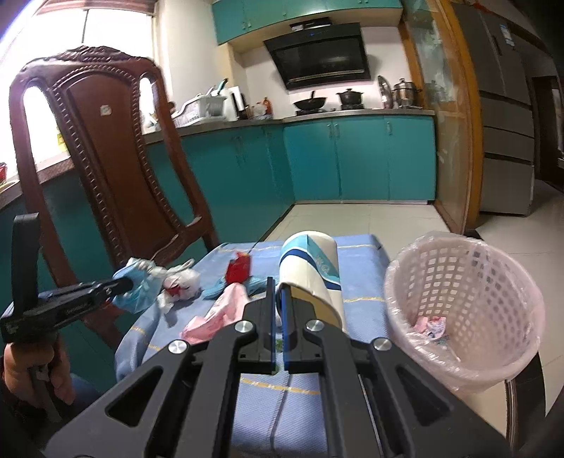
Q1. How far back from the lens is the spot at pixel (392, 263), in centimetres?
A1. Approx. 29 cm

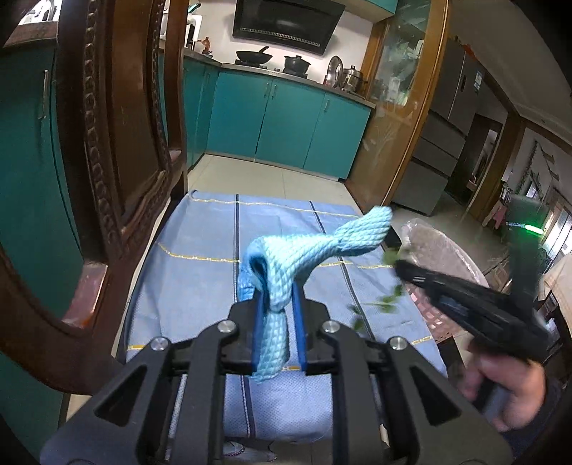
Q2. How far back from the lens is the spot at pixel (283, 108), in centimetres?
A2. Approx. 156 cm

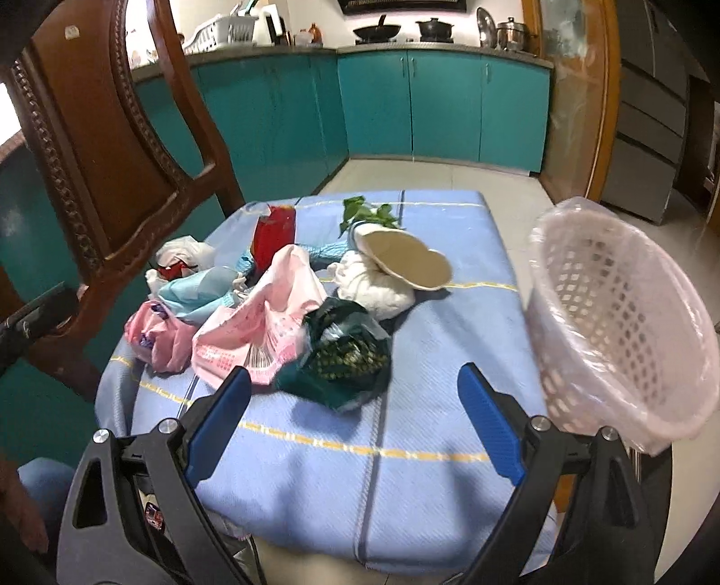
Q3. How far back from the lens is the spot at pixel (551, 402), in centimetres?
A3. Approx. 19 cm

